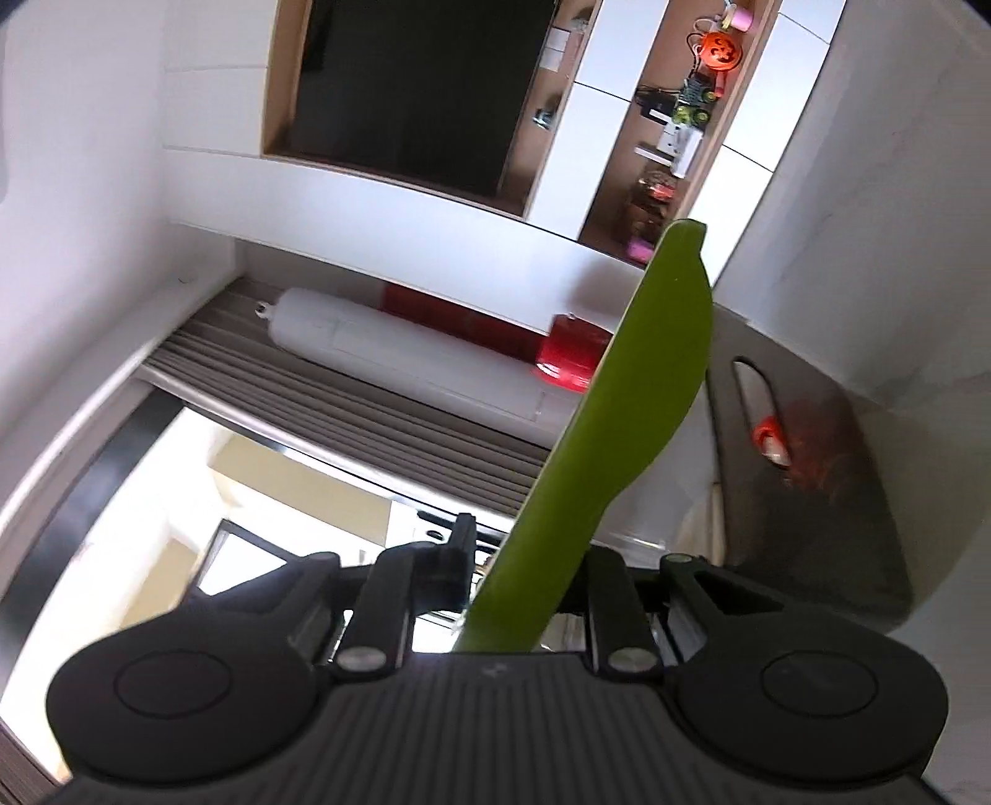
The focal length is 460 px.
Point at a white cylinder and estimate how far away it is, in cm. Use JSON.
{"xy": [397, 359], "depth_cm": 200.7}
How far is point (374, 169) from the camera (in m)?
1.619
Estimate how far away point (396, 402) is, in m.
2.067
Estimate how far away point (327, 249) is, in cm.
182.0
